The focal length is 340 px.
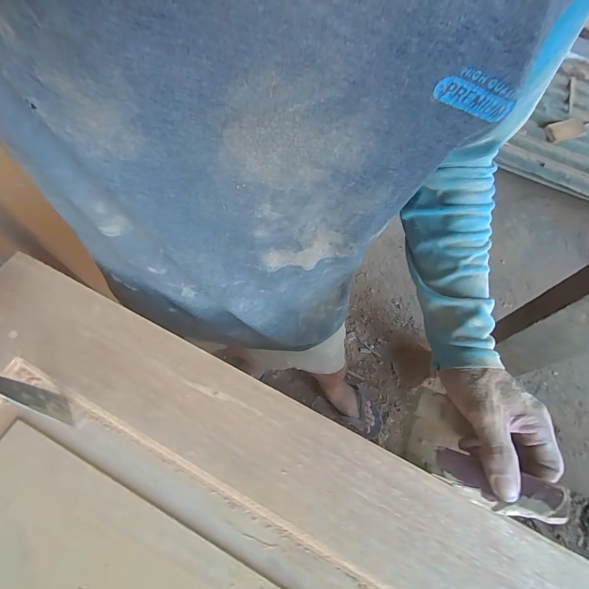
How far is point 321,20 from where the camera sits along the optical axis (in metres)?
0.132

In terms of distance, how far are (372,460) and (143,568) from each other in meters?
0.216

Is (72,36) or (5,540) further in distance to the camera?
(5,540)

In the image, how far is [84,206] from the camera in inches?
11.09

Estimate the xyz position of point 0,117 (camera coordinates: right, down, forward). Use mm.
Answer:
(-191, -115, 221)

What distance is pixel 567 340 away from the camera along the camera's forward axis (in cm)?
63.7

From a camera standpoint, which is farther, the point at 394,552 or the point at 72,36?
the point at 394,552

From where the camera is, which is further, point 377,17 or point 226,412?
point 226,412

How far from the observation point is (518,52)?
5.54 inches

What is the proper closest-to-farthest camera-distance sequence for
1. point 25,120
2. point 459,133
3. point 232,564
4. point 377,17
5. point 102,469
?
point 377,17
point 459,133
point 25,120
point 232,564
point 102,469

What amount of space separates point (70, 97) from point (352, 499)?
0.358m

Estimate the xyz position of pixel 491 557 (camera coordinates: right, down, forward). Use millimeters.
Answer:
(169, 226, 293)

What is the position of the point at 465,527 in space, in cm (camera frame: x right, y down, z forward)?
(15.1, 20.6, 30.2)

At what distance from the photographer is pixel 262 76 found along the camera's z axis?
0.154 meters

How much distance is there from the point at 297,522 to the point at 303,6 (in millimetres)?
347

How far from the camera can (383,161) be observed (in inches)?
8.00

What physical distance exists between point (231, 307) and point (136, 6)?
27.9 cm

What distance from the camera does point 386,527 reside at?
299mm

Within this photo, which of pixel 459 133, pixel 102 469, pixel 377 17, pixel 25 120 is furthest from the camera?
pixel 102 469

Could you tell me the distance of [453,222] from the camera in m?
0.342

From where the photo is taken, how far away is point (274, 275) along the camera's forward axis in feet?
1.147

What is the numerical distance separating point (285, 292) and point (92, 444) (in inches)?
9.70

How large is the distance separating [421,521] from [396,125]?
32.1 centimetres
